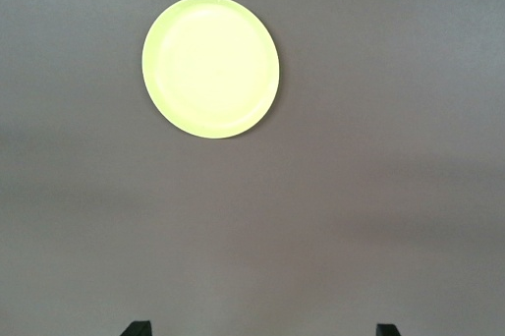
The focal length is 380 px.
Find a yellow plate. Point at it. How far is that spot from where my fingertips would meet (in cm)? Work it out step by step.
Where the fingertips would meet: pixel (268, 333), depth ≈ 16.4 cm
Yellow plate: pixel (210, 65), depth ≈ 52.6 cm
Ahead = object depth - fingertip depth = 52.6 - 16.4 = 36.2 cm
Right of the fingertips ≈ -10.4 cm
Down from the fingertips ≈ -24.0 cm
Straight-line distance = √(ahead² + right² + down²) = √(36.2² + (-10.4)² + (-24.0)²) = 44.7 cm
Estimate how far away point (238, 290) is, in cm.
65.6
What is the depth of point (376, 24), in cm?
51.4
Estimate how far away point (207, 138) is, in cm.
55.0
